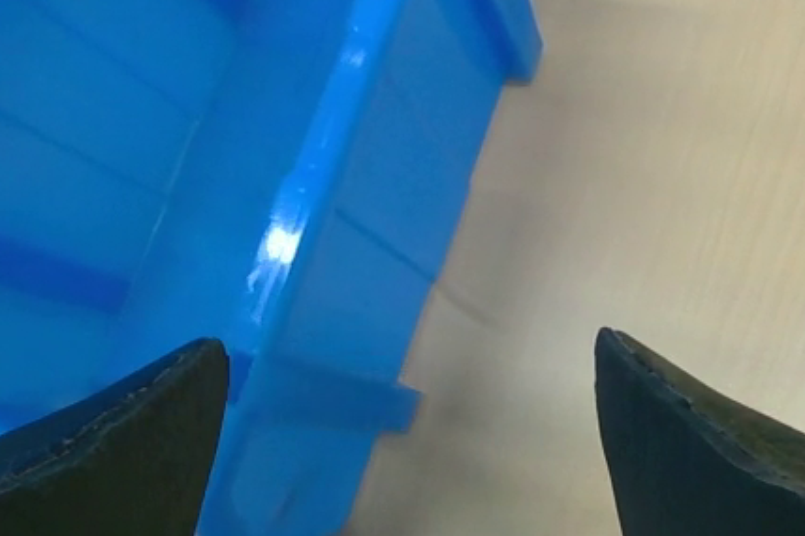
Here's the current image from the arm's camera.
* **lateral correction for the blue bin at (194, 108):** Left
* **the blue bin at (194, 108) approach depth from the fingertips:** 17.1 centimetres
